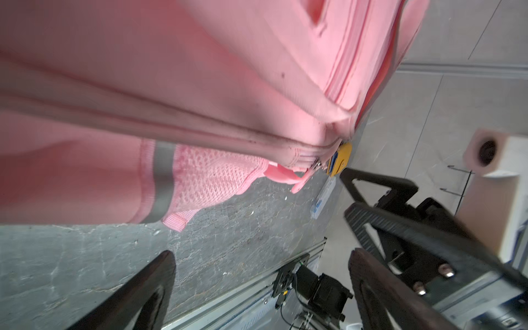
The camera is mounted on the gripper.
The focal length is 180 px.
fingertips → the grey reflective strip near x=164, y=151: 7.0 cm
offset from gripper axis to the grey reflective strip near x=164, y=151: left 4.5 cm; up 5.2 cm
